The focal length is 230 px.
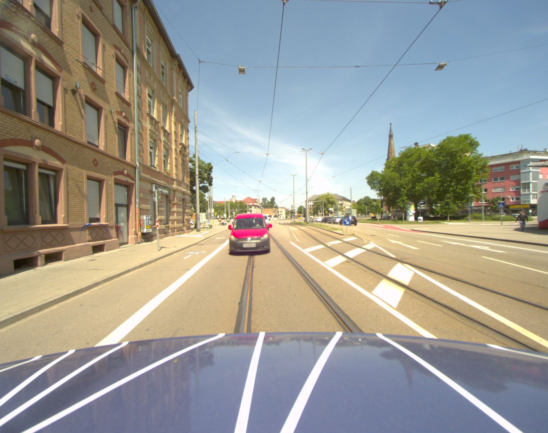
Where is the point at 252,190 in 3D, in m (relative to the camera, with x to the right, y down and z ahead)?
(-3.18, -3.80, 32.97)

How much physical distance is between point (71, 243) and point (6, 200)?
7.83 feet

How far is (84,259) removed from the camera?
864 centimetres

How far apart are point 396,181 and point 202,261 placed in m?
63.9

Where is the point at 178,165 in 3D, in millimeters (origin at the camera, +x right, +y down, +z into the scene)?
(-8562, -4540, 19946)

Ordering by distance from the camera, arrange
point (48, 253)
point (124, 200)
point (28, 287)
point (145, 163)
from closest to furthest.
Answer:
point (28, 287)
point (48, 253)
point (124, 200)
point (145, 163)

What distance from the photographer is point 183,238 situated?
1756 cm

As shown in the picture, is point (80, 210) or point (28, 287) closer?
point (28, 287)

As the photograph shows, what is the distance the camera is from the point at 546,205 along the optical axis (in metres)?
22.4

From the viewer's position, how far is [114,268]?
7.46 metres

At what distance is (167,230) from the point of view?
57.5 feet

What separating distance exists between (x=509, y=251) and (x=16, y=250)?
704 inches

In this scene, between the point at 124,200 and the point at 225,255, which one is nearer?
the point at 225,255

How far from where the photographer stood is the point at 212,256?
10.0 meters

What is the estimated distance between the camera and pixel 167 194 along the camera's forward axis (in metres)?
17.1

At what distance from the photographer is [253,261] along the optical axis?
28.3 feet

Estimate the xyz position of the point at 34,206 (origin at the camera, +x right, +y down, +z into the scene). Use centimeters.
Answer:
(-750, -30, 673)

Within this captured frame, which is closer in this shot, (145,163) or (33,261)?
(33,261)

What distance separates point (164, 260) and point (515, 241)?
18632 mm

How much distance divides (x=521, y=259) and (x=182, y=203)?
2098 centimetres

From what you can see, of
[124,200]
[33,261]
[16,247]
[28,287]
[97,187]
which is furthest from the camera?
[124,200]

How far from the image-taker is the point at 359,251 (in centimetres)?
1007

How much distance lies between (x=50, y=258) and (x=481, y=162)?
69208 mm
